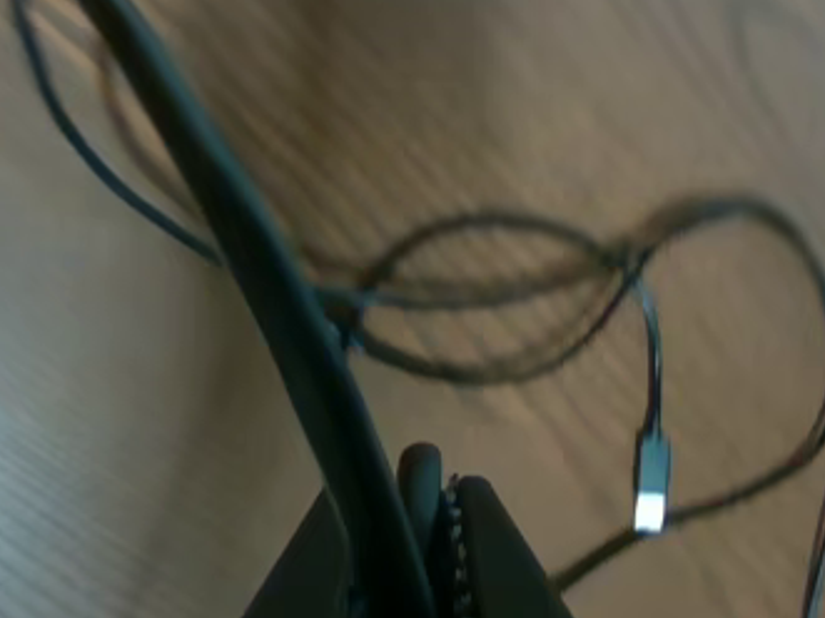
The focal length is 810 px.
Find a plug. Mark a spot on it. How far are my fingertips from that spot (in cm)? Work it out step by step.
Where the fingertips would meet: at (402, 525), depth ≈ 9.5 cm
Plug: at (649, 444), depth ≈ 37.7 cm
Forward = object depth - fingertip depth = 37.7 - 9.5 = 28.2 cm
Right of the fingertips ≈ 11.2 cm
Down from the fingertips ≈ 6.3 cm
Total distance = sqrt(forward^2 + right^2 + down^2) = sqrt(28.2^2 + 11.2^2 + 6.3^2) = 31.0 cm
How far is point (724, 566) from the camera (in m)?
0.397
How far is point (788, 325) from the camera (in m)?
0.423
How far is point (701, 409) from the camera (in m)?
0.394
